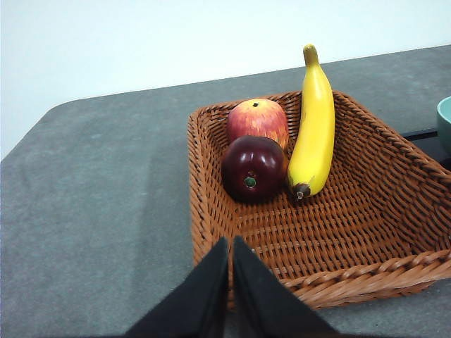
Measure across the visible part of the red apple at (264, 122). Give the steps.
Real size ≈ 6.7 cm
Edge pixels: (227, 117), (287, 125)
Size in pixels = √((287 − 227)² + (125 − 117)²) = 61 px
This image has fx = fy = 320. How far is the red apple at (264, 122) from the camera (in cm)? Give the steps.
Depth = focal length × real size / size in pixels = 320 × 6.7 / 61 = 35.1 cm
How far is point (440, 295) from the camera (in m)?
0.225
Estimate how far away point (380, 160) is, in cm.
30.2
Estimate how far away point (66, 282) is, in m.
0.273
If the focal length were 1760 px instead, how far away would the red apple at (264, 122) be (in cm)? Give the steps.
Depth = focal length × real size / size in pixels = 1760 × 6.7 / 61 = 193.3 cm
